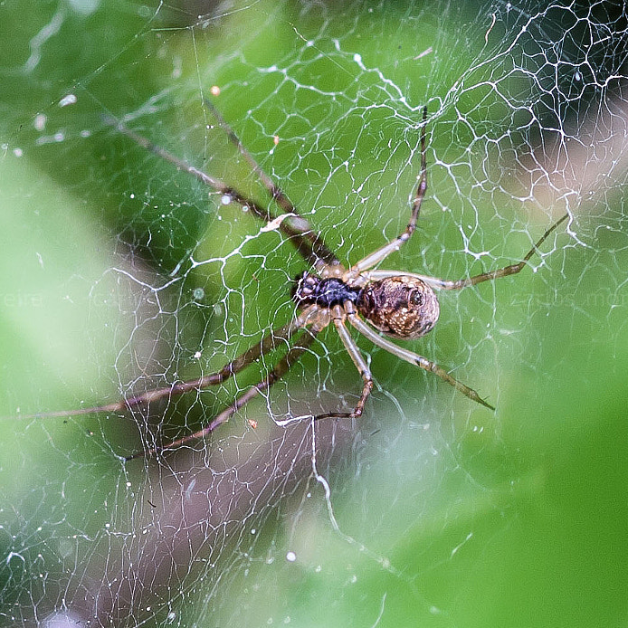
Measured end to end, the spider at (319, 298) is approximately two centimetres.
